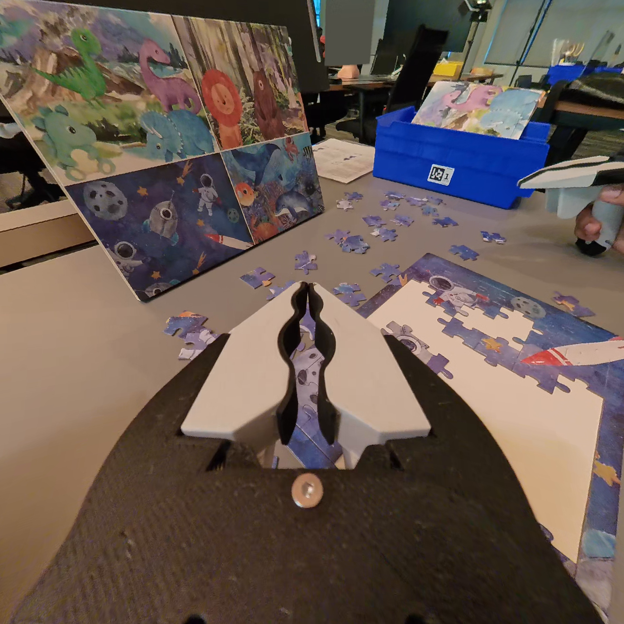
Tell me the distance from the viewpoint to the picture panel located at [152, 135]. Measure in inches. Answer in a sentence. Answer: Seen from the camera, the picture panel located at [152, 135] lies at a depth of 10 in.
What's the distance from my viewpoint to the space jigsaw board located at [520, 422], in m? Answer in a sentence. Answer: The estimated depth of the space jigsaw board located at [520, 422] from the camera is 0.20 m.
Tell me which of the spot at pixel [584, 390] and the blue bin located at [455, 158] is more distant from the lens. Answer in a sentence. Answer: When the spot at pixel [584, 390] and the blue bin located at [455, 158] are compared by camera distance, the farther is the blue bin located at [455, 158].
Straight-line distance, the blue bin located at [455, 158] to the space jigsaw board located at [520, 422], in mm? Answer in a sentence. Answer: The segment joining the blue bin located at [455, 158] and the space jigsaw board located at [520, 422] has a length of 450 mm.
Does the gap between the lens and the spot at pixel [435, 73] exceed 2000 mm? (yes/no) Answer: Yes
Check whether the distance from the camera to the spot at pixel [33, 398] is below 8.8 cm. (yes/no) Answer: No
